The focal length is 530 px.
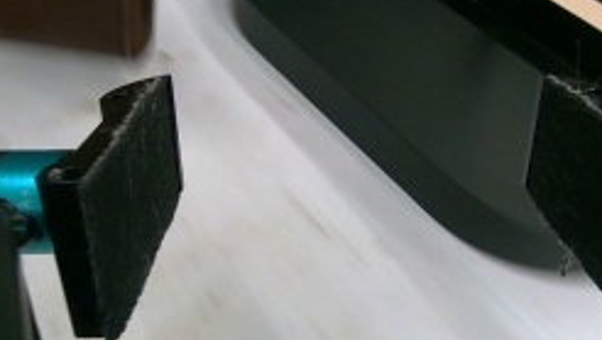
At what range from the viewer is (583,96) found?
0.310 feet

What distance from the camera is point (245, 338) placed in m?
0.206

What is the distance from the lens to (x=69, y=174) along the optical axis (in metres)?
0.074

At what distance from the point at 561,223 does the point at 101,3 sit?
18.9 centimetres

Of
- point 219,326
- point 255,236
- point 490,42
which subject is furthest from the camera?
point 490,42

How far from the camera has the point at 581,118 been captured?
9.3 cm

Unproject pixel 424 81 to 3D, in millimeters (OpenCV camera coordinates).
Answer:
(71, -50, 300)

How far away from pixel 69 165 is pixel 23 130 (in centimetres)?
20.8

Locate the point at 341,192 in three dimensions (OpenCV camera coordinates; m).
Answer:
(0.019, 0.010, 0.250)

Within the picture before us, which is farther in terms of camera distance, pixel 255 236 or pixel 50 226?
pixel 255 236

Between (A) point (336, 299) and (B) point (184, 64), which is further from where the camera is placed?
(B) point (184, 64)

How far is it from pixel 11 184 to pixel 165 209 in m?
0.031

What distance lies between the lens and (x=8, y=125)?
257 millimetres

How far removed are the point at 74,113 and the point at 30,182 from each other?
0.199 m

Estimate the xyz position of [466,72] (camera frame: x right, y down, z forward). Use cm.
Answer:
(9.7, -5.8, 30.8)

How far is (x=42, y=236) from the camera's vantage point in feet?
0.267

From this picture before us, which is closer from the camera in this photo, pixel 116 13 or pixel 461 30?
pixel 116 13

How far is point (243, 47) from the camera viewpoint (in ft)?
1.003

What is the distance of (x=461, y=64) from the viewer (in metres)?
0.312

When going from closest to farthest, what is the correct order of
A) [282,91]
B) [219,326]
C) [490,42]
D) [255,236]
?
[219,326], [255,236], [282,91], [490,42]

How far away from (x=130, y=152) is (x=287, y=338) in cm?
13.8

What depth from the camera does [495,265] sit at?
23.3 centimetres

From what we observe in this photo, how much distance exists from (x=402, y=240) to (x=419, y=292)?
24mm
